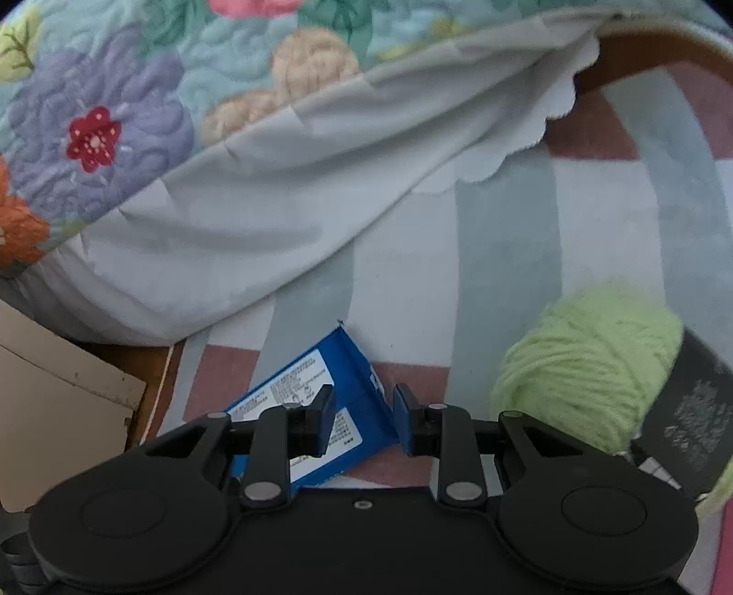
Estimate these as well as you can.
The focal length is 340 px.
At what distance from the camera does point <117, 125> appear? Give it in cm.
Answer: It's about 15.2 cm away.
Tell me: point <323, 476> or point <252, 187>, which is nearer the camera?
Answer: The closer one is point <323, 476>.
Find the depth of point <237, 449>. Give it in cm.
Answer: I'd say 8.7 cm.
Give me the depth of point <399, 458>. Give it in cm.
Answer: 16.7 cm from the camera.
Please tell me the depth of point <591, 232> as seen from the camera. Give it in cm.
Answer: 16.1 cm or so.
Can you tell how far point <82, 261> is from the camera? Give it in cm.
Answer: Close to 21.5 cm.
